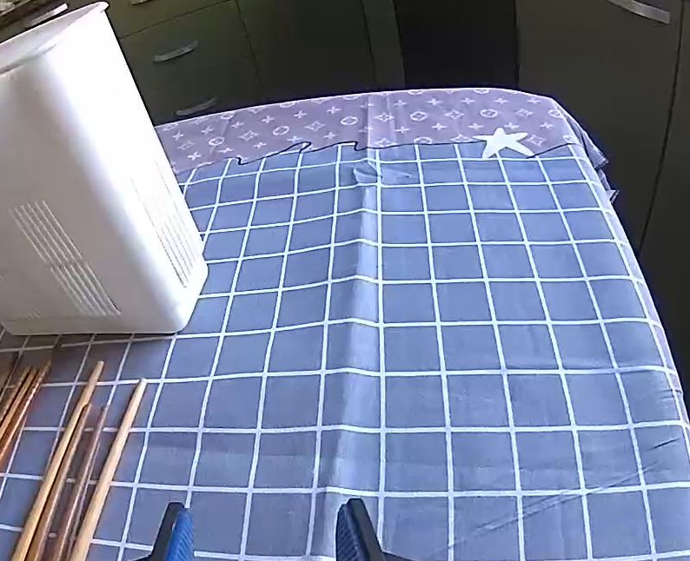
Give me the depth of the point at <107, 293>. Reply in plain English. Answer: The distance from the camera to the point at <107, 293> is 9.4 in.
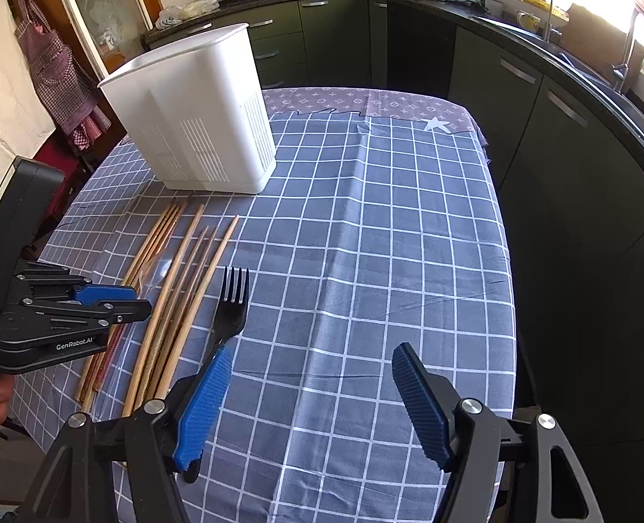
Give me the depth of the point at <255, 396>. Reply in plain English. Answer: The distance from the camera to the point at <255, 396> is 6.8 in.
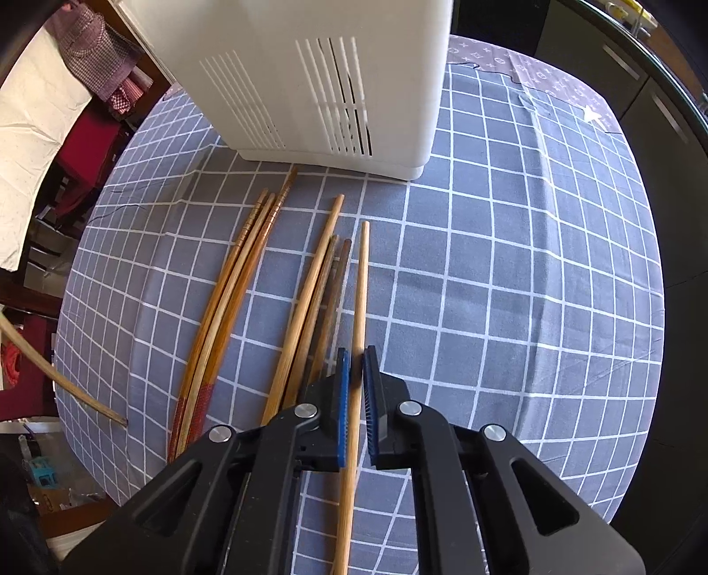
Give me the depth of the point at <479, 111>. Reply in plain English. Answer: The distance from the camera to the point at <479, 111> is 6.3 in.
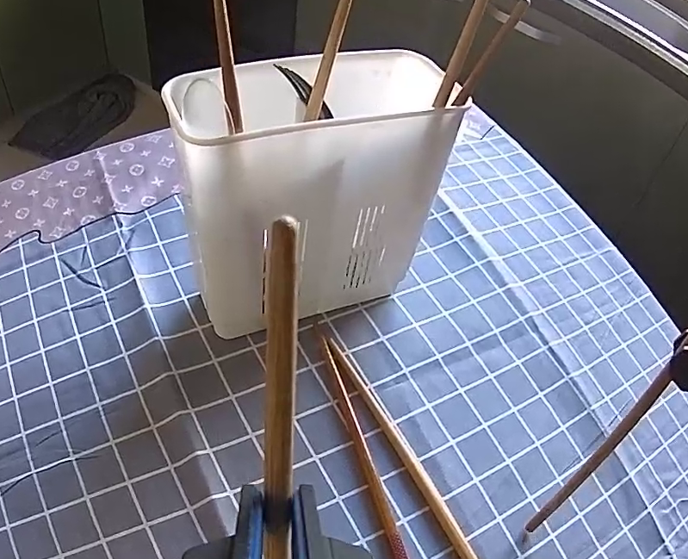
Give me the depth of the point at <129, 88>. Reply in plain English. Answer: The distance from the camera to the point at <129, 88> is 68.3 in.
